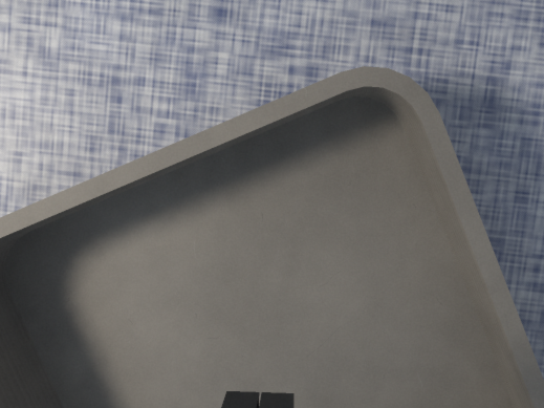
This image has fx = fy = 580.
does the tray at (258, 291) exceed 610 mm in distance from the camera No
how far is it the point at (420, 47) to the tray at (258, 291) 138 mm
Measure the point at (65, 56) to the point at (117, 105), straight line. 34 mm
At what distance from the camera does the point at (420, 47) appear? 270 mm
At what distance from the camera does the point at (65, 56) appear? 279 mm
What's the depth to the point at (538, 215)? 274 mm
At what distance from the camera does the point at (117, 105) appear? 280 mm
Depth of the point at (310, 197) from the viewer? 276 mm
